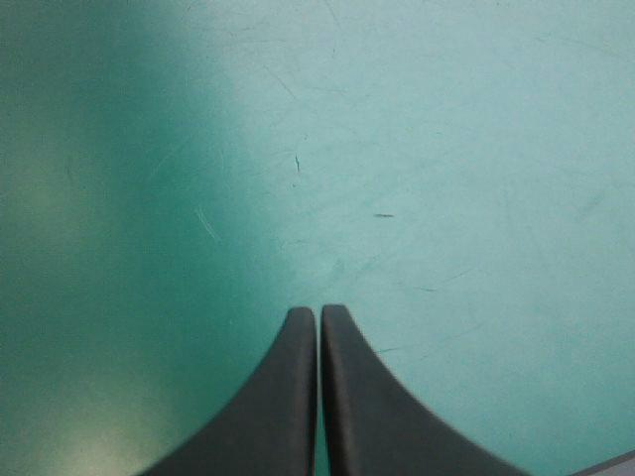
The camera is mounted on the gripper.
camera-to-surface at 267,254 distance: 9.1 in
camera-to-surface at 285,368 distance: 3.4 in
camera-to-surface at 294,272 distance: 8.9 in
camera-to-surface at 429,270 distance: 8.9 in
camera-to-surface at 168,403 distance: 8.3 in
